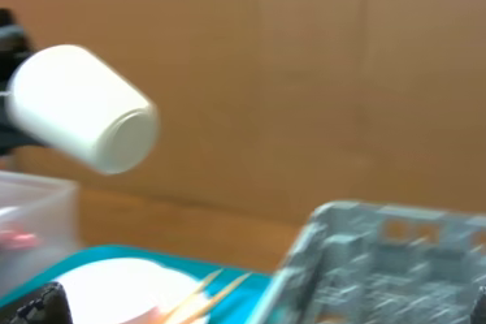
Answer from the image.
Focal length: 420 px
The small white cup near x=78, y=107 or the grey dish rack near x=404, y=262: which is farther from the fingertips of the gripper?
the grey dish rack

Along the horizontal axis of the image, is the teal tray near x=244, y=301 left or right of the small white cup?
right

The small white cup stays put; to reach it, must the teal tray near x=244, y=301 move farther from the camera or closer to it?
closer

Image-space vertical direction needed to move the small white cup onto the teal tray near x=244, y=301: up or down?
down

